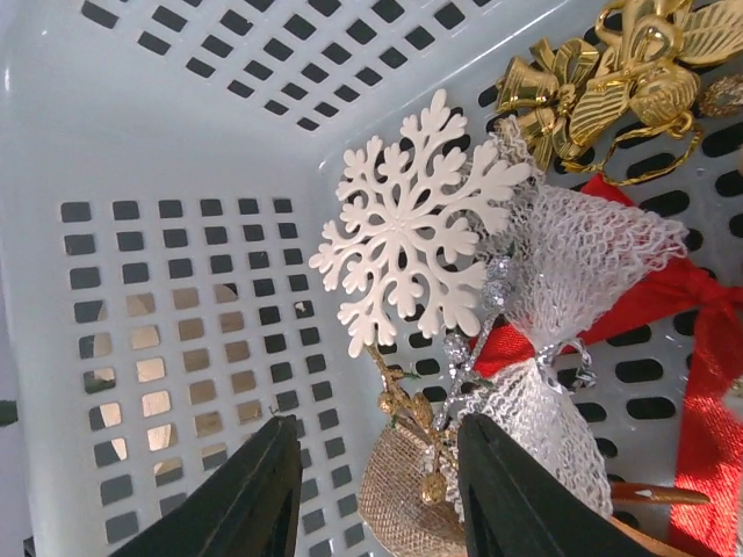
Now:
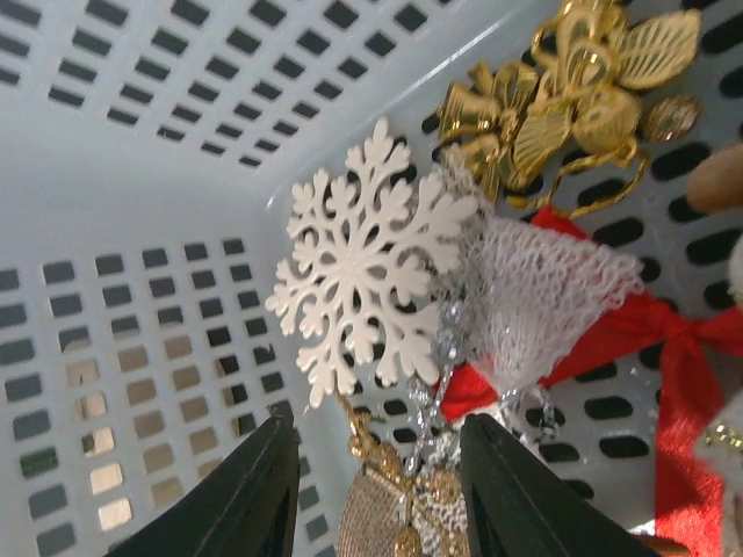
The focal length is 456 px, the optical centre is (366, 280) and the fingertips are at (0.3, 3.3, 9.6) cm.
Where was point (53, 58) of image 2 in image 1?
[152, 5]
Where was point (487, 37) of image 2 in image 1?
[551, 15]
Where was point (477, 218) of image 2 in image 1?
[528, 186]
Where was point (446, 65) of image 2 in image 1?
[509, 41]
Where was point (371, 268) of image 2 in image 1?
[419, 229]
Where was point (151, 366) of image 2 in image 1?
[201, 308]
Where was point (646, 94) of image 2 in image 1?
[704, 73]
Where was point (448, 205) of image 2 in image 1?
[501, 171]
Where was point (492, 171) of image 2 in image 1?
[546, 142]
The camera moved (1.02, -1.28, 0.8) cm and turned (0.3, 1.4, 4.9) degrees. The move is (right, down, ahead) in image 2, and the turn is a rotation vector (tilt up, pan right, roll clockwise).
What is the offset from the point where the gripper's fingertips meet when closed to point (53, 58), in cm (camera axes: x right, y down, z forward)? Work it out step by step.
Same point in image 1: (152, 5)
Lens distortion: small
Without the rotation = (152, 5) rotated by (-0.3, -1.4, -4.9) degrees = (116, 25)
Disparity in x = 116 - 53 = 63 px
Pixels from centre = 116 - 366 = -250 px
Depth = (focal length × move right - pixels from centre × move ahead) / disparity = (456 × 1.02 - (-250) × 0.8) / 63 = (465.12 - (-200)) / 63 = 665.12 / 63 = 10.6 cm
Right of the camera = (x - centre x) × depth / focal length = (53 - 366) × 10.6 / 456 = -7.3 cm
Down from the camera = (y - centre y) × depth / focal length = (58 - 280) × 10.6 / 456 = -5.2 cm
Offset = (right, down, depth) - fingertips = (-7.3, -5.2, 10.6) - (0.3, 3.3, 9.6) = (-7.6, -8.5, 1.0) cm
Between the fingers? no
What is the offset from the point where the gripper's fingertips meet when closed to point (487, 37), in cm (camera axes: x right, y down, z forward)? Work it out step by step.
Same point in image 1: (551, 15)
Lens distortion: small
Without the rotation = (551, 15) rotated by (-0.3, -1.4, -4.9) degrees = (515, 6)
Disparity in y = 6 - 37 = -31 px
Pixels from centre = 6 - 280 = -274 px
Depth = (focal length × move down - pixels from centre × move ahead) / disparity = (456 × (-1.28) - (-274) × 0.8) / (-31) = (-583.68 - (-219.2)) / (-31) = -364.48 / (-31) = 11.8 cm
Right of the camera = (x - centre x) × depth / focal length = (487 - 366) × 11.8 / 456 = 3.1 cm
Down from the camera = (y - centre y) × depth / focal length = (37 - 280) × 11.8 / 456 = -6.3 cm
Offset = (right, down, depth) - fingertips = (3.1, -6.3, 11.8) - (0.3, 3.3, 9.6) = (2.8, -9.6, 2.2) cm
Between the fingers? no
